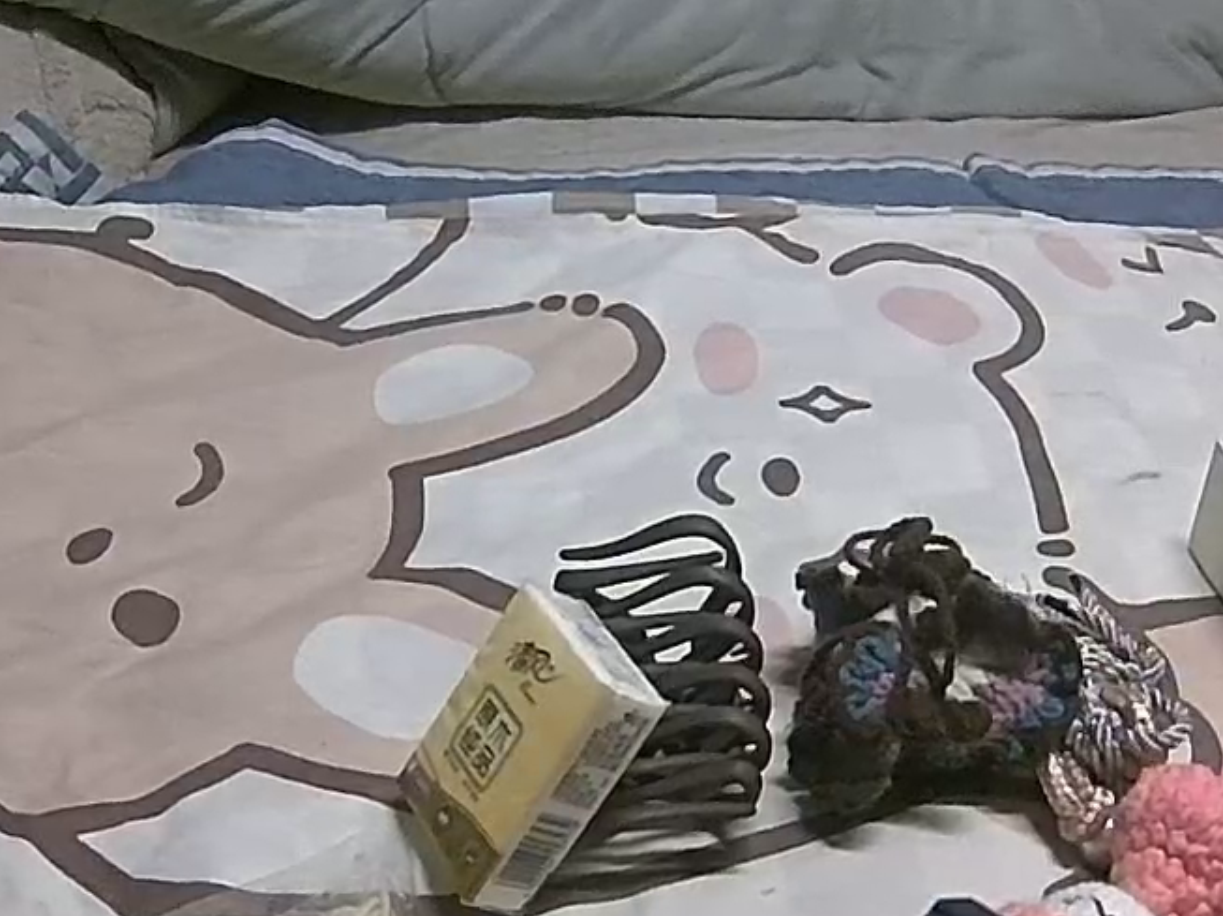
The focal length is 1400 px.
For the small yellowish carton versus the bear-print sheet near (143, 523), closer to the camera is the small yellowish carton.
